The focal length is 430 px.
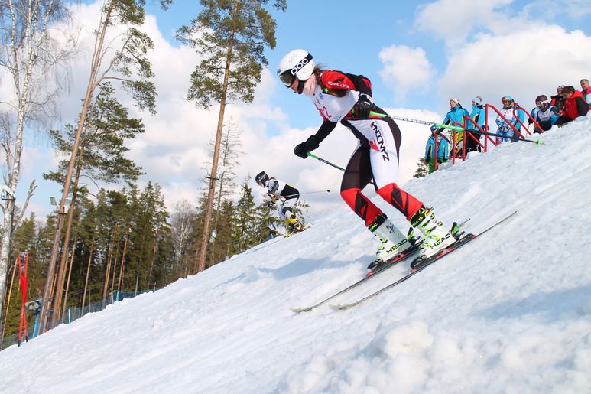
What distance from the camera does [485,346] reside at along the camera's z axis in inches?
78.0

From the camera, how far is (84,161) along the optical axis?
23.5 metres

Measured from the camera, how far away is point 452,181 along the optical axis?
8.50 meters

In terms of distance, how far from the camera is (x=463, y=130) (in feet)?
17.1

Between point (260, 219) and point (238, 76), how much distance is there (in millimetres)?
23482

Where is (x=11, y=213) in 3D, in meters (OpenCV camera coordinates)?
(-8.20, 0.46, 12.51)

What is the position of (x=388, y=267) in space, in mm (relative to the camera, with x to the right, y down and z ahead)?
(950, 717, 4422)

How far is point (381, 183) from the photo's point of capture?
4.27m

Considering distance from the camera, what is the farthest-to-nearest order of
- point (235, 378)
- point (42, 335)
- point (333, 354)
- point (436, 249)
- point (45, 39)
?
point (45, 39) → point (42, 335) → point (436, 249) → point (235, 378) → point (333, 354)

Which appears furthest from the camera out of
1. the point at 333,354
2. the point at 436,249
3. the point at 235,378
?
the point at 436,249

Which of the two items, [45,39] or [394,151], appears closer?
[394,151]

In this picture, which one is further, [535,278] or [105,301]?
[105,301]

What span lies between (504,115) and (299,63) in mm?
9191

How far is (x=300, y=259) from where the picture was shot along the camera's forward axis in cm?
696

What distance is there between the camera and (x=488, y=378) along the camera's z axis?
69.4 inches

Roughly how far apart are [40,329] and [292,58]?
15.4 m

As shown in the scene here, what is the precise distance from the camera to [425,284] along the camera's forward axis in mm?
3438

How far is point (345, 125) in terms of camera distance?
4645mm

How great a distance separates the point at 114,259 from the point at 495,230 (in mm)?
50716

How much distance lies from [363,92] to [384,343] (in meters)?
2.81

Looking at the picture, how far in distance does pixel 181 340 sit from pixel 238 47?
15.8 metres

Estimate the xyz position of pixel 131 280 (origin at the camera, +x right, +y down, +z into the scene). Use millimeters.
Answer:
(-19061, 9709, 50562)

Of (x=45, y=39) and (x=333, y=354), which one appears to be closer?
(x=333, y=354)
